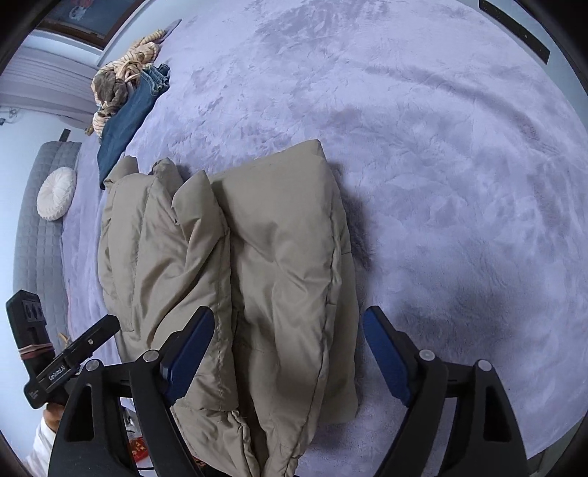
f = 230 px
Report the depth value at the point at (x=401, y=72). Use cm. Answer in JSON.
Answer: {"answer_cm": 16.5}
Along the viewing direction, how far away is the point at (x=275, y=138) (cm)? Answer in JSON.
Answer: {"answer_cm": 24.1}
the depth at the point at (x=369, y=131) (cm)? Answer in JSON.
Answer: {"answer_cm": 18.4}
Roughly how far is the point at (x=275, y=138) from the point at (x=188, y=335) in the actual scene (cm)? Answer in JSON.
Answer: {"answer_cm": 23.0}
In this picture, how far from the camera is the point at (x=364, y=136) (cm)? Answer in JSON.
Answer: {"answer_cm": 18.7}
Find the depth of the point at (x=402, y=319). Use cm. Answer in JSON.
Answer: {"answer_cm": 15.2}
